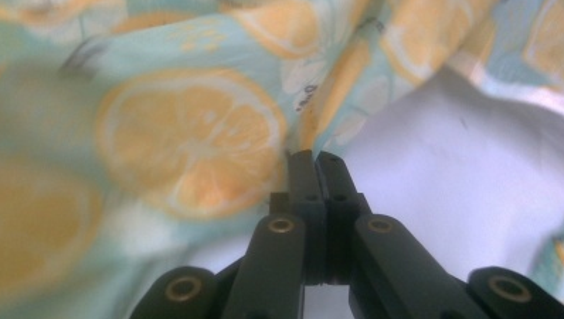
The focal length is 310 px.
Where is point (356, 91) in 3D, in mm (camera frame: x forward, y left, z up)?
(111, -27, 25)

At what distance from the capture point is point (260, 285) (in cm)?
5.4

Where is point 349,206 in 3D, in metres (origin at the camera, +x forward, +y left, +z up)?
(0.077, -0.017, -0.012)

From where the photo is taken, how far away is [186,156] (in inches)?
3.99

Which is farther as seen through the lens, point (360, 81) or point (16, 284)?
point (360, 81)

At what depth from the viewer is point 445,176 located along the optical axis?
12.3 cm

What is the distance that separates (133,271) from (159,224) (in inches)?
0.57

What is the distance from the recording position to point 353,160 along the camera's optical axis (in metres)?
0.112

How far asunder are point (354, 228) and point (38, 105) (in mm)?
104

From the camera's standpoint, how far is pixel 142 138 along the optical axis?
0.332 ft

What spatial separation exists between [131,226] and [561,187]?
166 mm

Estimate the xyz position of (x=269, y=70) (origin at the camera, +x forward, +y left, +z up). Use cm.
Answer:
(11.7, 0.5, 3.4)

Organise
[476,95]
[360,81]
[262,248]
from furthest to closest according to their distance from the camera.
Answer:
[476,95], [360,81], [262,248]

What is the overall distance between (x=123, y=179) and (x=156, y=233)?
20 millimetres

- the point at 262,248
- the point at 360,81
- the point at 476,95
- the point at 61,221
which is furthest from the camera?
the point at 476,95

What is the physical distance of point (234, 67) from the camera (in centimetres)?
11.6

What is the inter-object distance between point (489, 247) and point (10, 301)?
0.498 feet

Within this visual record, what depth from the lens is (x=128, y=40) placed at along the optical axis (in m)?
0.115

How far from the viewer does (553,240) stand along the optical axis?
0.382 feet

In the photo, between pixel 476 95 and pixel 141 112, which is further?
pixel 476 95

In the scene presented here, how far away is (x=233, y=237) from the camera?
0.093m

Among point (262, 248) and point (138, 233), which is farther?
point (138, 233)

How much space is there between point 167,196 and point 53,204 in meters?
0.033
